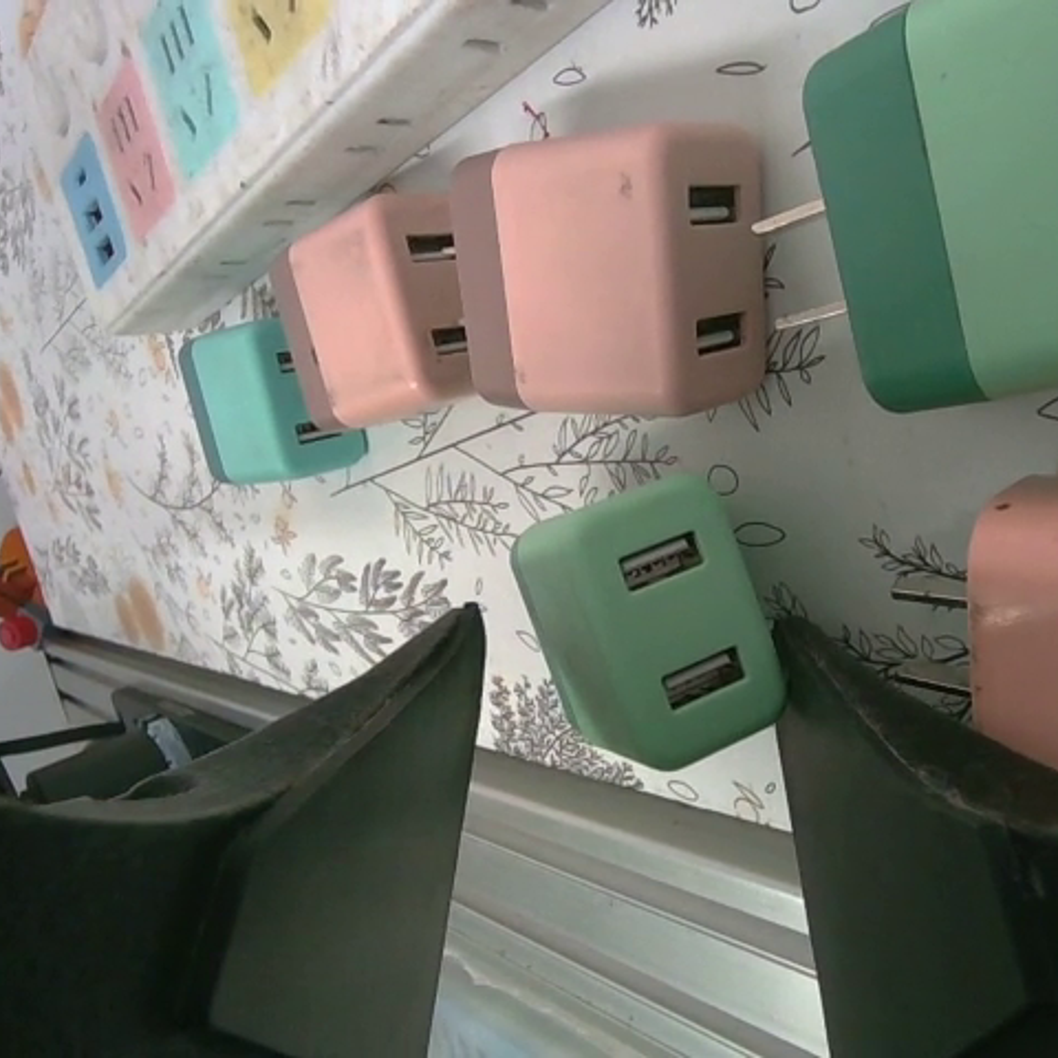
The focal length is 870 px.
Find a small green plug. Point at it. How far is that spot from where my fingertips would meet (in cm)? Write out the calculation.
Where the fingertips would meet: pixel (626, 637), depth ≈ 14.9 cm
Small green plug: pixel (644, 620), depth ≈ 12.5 cm
Ahead = object depth - fingertip depth = 12.5 - 14.9 = -2.4 cm
Right of the fingertips ≈ 0.3 cm
Down from the fingertips ≈ -0.5 cm
Total distance = √(ahead² + right² + down²) = √((-2.4)² + 0.3² + (-0.5)²) = 2.5 cm
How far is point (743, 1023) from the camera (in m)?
0.19
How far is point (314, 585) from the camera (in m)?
0.28
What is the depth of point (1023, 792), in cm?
7.5
